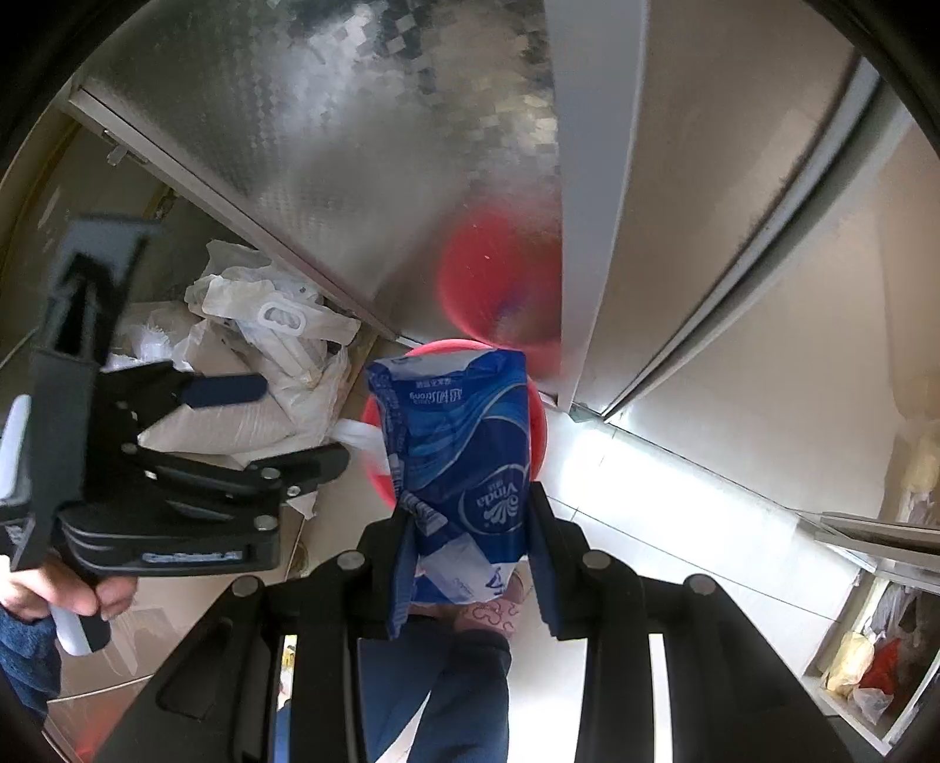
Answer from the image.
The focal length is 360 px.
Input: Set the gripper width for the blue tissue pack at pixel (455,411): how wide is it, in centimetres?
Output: It's about 4.3 centimetres across.
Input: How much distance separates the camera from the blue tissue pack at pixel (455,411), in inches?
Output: 4.3 inches, roughly.
